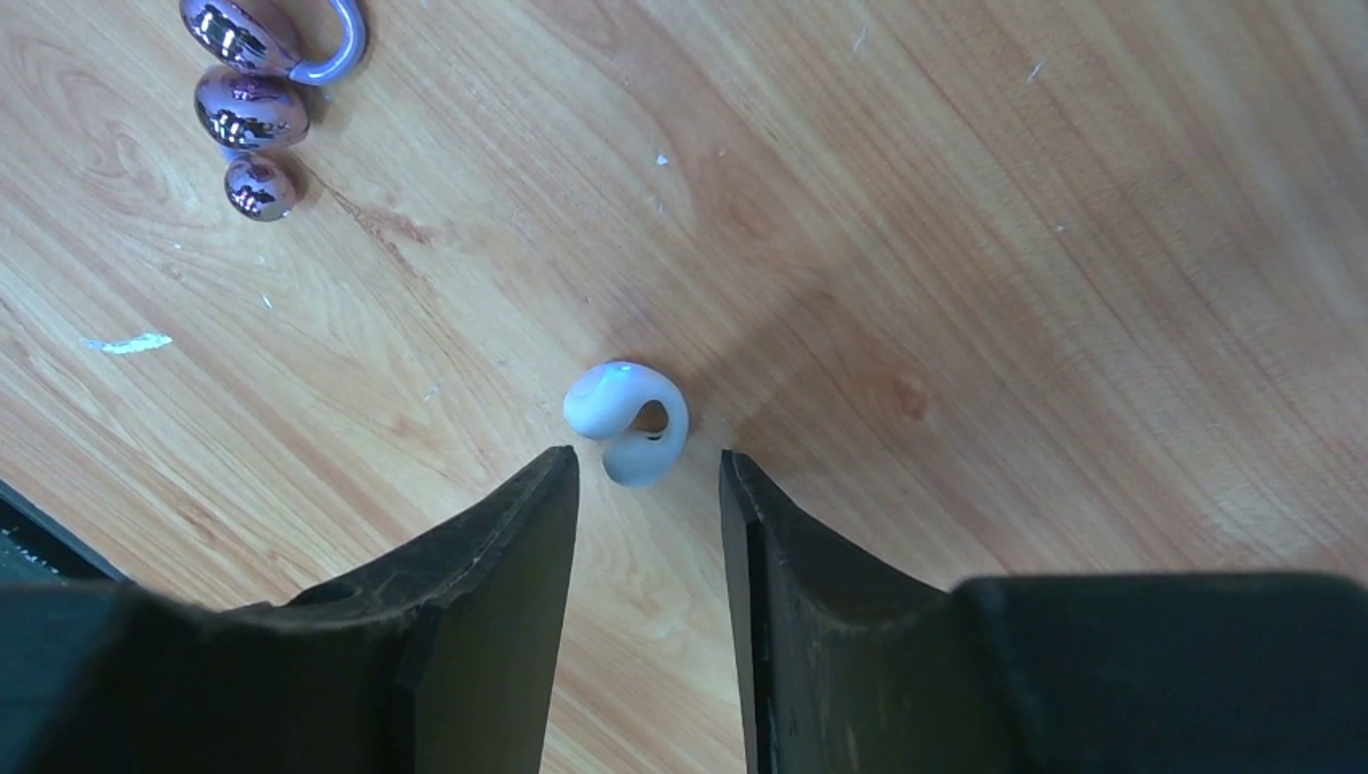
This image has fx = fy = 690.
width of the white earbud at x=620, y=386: 2cm.
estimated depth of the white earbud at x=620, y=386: 14cm.
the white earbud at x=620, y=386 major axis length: 3cm.
